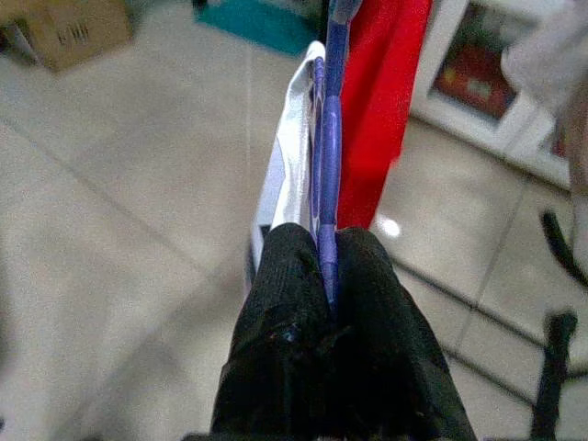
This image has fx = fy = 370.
Where along the depth axis is pixel (135, 277), counting from the camera? Round it. 84 centimetres
I'm trying to figure out if pixel (561, 72) or pixel (141, 231) is closer to the camera. Which? pixel (561, 72)
the depth at pixel (325, 206)? Round it. 9 centimetres
am i right that pixel (286, 310) is further from camera than pixel (61, 231)
True or false? false
Depth to pixel (480, 336), please. Round it. 85 centimetres
Estimate the true distance between pixel (561, 72) and pixel (480, 336). Round it. 58 centimetres
